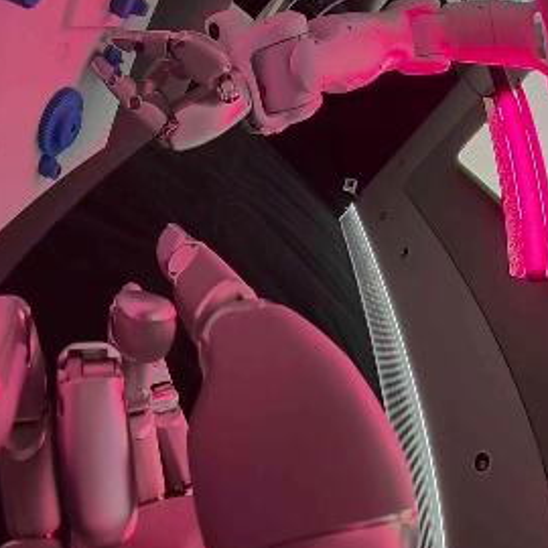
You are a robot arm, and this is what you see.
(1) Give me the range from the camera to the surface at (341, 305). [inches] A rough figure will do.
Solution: Approx. 77 in.
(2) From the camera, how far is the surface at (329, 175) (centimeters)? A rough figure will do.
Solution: Approx. 288 cm.
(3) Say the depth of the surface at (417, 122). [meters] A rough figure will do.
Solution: Approx. 2.80 m.
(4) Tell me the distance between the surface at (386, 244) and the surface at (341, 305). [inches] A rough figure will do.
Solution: Approx. 32 in.
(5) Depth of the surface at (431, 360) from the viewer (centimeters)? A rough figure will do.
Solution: Approx. 166 cm.
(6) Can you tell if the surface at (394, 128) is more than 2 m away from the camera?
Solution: Yes.
